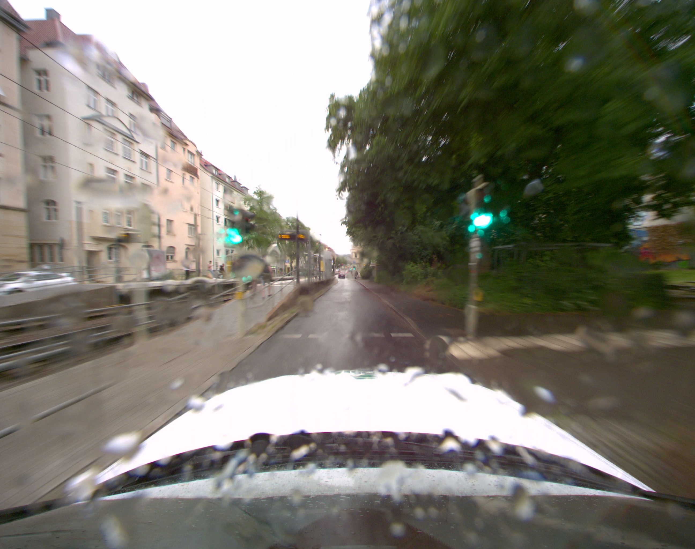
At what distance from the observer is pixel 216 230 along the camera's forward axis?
43.3m

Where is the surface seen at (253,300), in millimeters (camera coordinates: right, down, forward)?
(-3887, 1074, 10207)

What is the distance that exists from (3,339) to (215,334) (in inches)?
216

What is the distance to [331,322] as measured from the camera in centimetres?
819

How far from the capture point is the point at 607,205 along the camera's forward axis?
1264 centimetres

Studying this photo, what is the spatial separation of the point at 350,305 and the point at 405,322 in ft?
14.7

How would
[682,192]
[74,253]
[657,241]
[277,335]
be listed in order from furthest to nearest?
1. [657,241]
2. [74,253]
3. [682,192]
4. [277,335]

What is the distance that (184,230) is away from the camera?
35.0 metres

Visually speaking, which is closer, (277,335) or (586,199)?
(277,335)

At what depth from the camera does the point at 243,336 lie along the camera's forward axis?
6.26 metres

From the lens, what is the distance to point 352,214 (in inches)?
531

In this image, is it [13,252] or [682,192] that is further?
[13,252]

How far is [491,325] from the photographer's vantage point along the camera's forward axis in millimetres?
6909

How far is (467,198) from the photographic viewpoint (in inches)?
225

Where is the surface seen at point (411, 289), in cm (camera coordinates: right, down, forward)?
(395, 105, 1725)

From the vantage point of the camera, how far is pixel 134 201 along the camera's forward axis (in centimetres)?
545

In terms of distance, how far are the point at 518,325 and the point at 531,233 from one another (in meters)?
18.6

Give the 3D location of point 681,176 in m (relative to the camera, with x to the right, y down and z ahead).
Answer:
(11.02, -3.19, 8.71)

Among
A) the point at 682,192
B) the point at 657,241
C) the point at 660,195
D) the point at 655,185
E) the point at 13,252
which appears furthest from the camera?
the point at 657,241

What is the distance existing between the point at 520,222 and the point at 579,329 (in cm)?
2022

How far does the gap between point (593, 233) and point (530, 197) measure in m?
10.5

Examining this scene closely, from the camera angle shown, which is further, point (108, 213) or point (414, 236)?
point (108, 213)

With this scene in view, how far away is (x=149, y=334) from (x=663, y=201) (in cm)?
2506
